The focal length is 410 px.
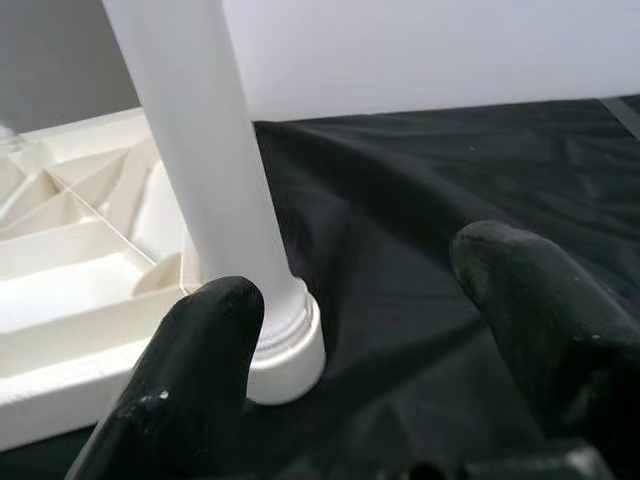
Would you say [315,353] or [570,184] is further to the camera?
[570,184]

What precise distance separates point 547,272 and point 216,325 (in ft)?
0.196

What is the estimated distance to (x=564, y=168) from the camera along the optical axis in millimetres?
386

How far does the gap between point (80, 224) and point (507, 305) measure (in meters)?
0.300

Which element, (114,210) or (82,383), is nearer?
(82,383)

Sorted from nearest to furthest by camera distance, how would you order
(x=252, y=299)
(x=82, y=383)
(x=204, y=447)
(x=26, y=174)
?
1. (x=204, y=447)
2. (x=252, y=299)
3. (x=82, y=383)
4. (x=26, y=174)

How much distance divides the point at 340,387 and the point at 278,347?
1.61 inches

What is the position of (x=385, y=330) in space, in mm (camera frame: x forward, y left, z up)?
(227, -37, -53)

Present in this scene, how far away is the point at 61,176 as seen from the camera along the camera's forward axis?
0.366m

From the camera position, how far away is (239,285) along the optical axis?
91mm

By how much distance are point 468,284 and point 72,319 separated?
0.193 metres

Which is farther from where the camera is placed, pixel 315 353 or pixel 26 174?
pixel 26 174

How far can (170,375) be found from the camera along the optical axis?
0.205 feet

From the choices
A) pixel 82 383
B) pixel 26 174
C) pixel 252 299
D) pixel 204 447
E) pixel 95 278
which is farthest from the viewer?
pixel 26 174

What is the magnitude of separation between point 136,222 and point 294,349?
0.641 feet

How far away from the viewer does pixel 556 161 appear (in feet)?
1.303

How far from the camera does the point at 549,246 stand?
7.8cm

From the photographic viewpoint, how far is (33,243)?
0.281m

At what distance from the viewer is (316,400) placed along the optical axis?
197 millimetres

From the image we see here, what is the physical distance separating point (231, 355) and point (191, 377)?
13 mm

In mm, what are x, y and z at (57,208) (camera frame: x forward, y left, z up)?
(332, 216, 22)

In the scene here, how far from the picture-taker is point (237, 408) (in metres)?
0.077

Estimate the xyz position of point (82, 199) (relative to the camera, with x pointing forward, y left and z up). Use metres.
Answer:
(0.342, 0.202, 0.030)
